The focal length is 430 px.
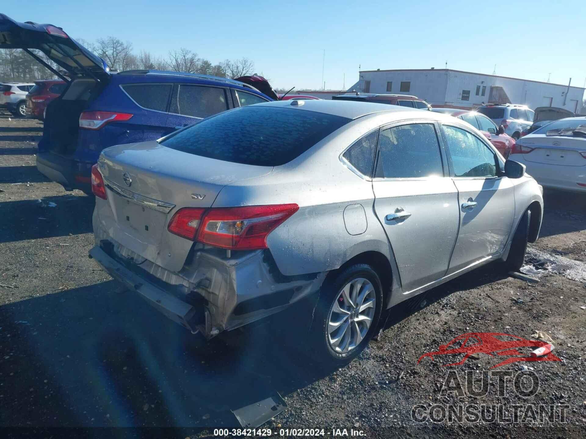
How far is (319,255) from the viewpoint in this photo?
2.56m

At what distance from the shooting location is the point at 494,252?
445 centimetres

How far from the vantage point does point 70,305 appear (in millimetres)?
3582

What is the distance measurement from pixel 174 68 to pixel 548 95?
122ft

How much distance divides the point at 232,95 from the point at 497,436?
5.57 metres

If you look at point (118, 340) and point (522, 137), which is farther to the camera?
point (522, 137)

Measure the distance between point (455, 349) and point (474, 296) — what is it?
1179 millimetres

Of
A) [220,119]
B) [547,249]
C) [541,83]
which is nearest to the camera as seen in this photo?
[220,119]

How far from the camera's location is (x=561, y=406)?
2.85 m

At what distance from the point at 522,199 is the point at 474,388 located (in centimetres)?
251

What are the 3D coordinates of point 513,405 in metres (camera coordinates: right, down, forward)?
(1.45, 1.22, 2.85)

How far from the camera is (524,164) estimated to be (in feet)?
26.5

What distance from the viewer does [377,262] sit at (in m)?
3.07

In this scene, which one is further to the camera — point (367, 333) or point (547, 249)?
point (547, 249)

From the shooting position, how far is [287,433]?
2449 millimetres

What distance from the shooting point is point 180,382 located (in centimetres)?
277

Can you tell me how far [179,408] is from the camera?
2533 mm

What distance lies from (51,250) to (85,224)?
944 millimetres

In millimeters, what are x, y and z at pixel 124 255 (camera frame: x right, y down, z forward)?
(-1127, 241, 2898)

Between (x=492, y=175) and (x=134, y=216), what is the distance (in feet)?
11.1

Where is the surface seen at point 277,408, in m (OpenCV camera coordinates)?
(-0.09, 1.13, 2.60)

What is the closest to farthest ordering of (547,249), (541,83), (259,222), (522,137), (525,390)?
(259,222) → (525,390) → (547,249) → (522,137) → (541,83)
